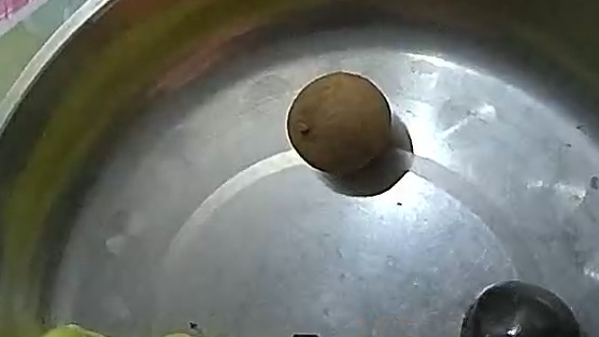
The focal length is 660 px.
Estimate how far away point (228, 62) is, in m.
0.183
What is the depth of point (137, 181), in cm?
18.6
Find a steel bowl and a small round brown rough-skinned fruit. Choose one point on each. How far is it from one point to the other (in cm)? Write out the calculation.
Steel bowl: pixel (593, 148), depth ≈ 15.6 cm
Small round brown rough-skinned fruit: pixel (342, 118), depth ≈ 15.3 cm
Difference in the image plane ≈ 6.1 cm
Depth difference = 15.6 - 15.3 = 0.3 cm
Total distance = √(difference in the image plane² + depth difference²) = √(6.1² + 0.3²) = 6.1 cm
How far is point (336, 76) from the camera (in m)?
0.157
